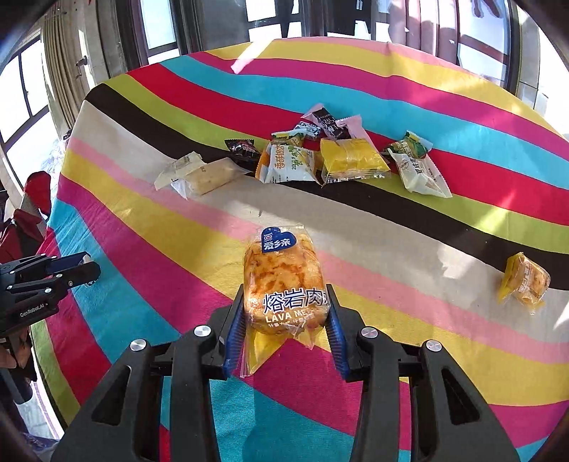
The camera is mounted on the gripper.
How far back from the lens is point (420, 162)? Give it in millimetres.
The estimated depth of point (420, 162) from the camera is 209 mm.
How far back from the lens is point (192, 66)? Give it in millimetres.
The estimated depth of point (192, 66) from the camera is 315 mm.
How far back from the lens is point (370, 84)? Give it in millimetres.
The estimated depth of point (370, 84) from the camera is 255 mm.
